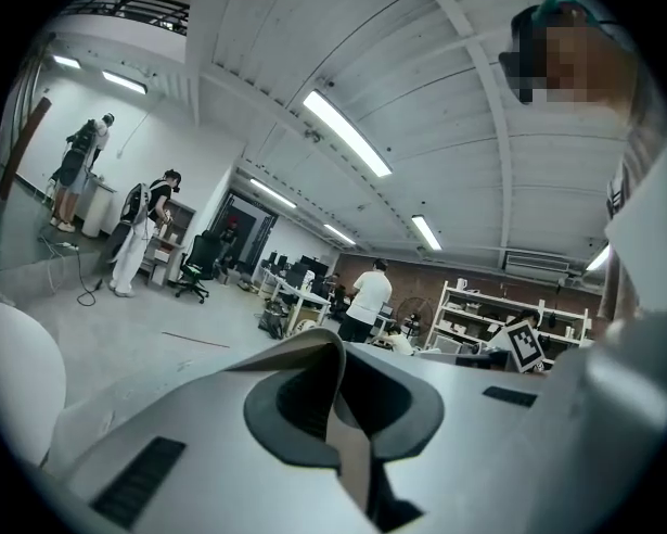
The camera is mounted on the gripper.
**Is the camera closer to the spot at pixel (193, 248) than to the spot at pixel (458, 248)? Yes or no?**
yes

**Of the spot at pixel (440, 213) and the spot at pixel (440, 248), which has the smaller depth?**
the spot at pixel (440, 213)

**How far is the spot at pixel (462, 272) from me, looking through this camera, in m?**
3.63 meters

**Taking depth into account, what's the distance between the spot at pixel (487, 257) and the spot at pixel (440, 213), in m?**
1.89 meters

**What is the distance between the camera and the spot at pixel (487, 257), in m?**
3.02 meters

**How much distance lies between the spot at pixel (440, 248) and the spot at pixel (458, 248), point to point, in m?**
0.70 meters

